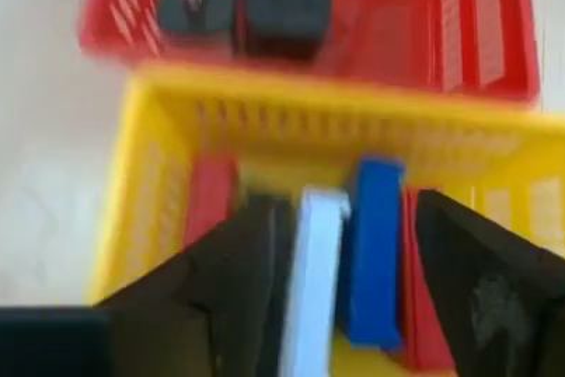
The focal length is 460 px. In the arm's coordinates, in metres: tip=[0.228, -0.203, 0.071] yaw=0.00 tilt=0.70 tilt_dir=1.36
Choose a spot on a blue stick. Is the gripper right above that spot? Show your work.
Blue stick: at (375, 254)
Spot straight below the gripper: (300, 241)
Offset right in the picture ≈ 0.019 m
Offset up in the picture ≈ -0.008 m
Picture right, in the arm's axes = (cos(yaw), sin(yaw)) = (cos(0.00), sin(0.00)) = (1.000, 0.000)
Picture up, in the arm's axes = (-sin(yaw), cos(yaw)) = (0.000, 1.000)
Move = offset right · picture right + offset up · picture up = 0.019 · (1.000, 0.000) + (-0.008) · (0.000, 1.000) = (0.019, -0.008) m
Goal = tip + move = (0.228, -0.203) + (0.019, -0.008) = (0.247, -0.211) m
Distance to move = √(0.019² + (-0.008)²) = 0.021 m
Lined up (within 0.02 m)? 0.021 ≥ 0.02, so no
